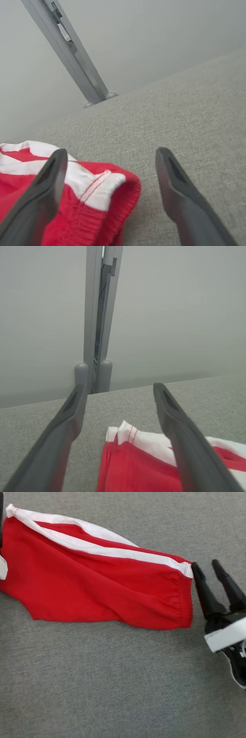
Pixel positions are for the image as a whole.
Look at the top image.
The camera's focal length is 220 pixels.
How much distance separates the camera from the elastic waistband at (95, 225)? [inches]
4 in.
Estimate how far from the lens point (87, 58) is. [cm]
59 cm.
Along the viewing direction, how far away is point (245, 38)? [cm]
53 cm.
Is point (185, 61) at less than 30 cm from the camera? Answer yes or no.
No.
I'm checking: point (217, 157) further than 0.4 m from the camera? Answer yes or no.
No.
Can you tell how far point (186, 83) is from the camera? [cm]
28 cm.
